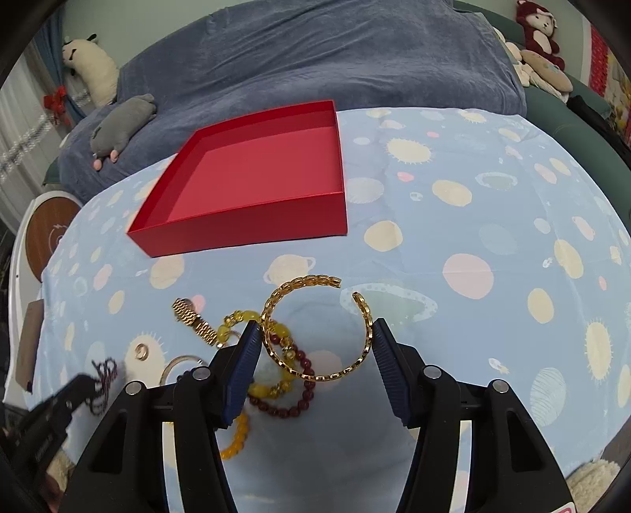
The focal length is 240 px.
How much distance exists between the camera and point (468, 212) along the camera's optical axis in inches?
8.43

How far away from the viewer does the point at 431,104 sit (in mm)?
673

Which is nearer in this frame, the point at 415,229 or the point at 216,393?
the point at 216,393

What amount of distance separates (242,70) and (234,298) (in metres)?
1.18

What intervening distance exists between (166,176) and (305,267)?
25.0cm

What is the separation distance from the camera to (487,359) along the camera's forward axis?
5.43 inches

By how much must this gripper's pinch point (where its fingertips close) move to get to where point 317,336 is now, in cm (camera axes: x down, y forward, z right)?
(1.5, 4.5, -0.1)

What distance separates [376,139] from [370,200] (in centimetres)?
13.9

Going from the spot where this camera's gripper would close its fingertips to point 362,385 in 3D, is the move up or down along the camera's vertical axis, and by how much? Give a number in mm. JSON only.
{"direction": "down", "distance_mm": 44}

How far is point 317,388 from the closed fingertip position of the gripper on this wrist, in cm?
5.2

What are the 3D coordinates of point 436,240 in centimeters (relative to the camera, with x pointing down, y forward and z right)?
(-2.3, 20.2, 10.9)

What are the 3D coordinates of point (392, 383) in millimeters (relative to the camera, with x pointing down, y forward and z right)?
(45, 83, 29)

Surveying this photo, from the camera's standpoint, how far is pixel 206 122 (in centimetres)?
71.6

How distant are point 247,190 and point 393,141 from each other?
8.32 inches

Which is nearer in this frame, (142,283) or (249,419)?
(249,419)

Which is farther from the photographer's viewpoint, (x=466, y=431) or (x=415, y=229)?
(x=415, y=229)

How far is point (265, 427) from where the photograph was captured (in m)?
0.14

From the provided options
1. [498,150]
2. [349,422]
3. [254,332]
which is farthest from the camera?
[498,150]

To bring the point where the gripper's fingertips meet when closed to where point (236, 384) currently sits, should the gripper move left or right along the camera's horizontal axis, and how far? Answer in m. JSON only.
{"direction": "left", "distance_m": 0.029}

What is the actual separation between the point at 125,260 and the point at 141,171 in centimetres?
31.3

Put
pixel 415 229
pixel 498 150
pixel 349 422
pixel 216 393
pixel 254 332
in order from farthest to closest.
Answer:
1. pixel 498 150
2. pixel 415 229
3. pixel 349 422
4. pixel 254 332
5. pixel 216 393

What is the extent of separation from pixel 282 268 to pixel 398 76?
0.88m

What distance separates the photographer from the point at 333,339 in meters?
0.17

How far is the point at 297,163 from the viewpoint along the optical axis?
299mm

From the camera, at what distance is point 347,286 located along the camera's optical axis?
19.3 centimetres

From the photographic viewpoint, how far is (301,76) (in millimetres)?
722

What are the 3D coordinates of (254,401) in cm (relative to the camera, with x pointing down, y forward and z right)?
(9.5, 15.0, -4.4)
